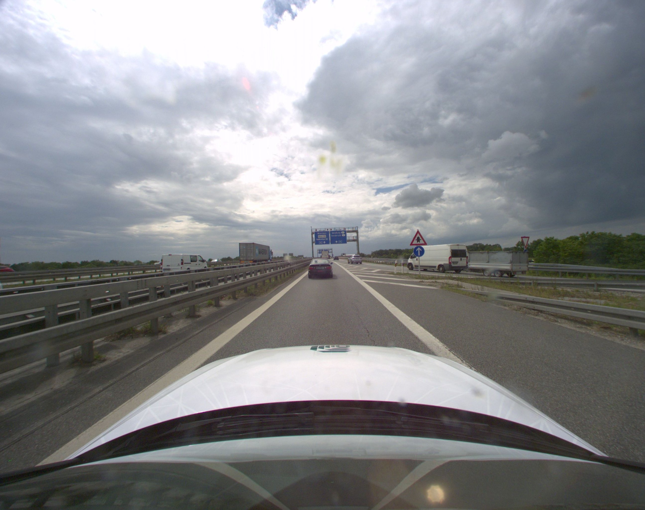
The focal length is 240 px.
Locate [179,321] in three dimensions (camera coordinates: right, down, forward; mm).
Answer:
(-3647, 1662, 5957)

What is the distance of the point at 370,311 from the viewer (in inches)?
264

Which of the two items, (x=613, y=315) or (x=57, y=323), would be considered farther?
(x=613, y=315)

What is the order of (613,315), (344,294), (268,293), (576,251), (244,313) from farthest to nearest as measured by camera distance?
(576,251)
(268,293)
(344,294)
(244,313)
(613,315)

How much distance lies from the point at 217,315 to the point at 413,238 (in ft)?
44.4

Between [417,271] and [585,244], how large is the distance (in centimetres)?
6299

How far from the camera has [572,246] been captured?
179ft

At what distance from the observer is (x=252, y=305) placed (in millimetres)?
7829

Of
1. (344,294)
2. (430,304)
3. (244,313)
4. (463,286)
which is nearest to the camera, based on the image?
(244,313)

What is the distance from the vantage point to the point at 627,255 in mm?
49723

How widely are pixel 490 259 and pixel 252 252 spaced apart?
1279 inches

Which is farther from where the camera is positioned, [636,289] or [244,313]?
[636,289]

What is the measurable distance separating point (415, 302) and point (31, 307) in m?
7.81

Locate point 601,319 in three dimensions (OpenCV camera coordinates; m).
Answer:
(5.26, 1.25, 4.63)

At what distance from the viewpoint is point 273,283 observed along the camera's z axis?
1397 cm

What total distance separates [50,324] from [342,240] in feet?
242

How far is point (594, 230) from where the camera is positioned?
5595cm

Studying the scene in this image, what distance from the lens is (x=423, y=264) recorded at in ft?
74.1

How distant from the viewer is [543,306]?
5893 mm

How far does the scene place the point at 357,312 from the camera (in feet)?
21.7

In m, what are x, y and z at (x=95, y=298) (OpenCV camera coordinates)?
(-3.37, 0.65, 3.52)

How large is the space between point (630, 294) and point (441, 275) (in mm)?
8875

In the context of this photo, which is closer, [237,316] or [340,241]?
[237,316]
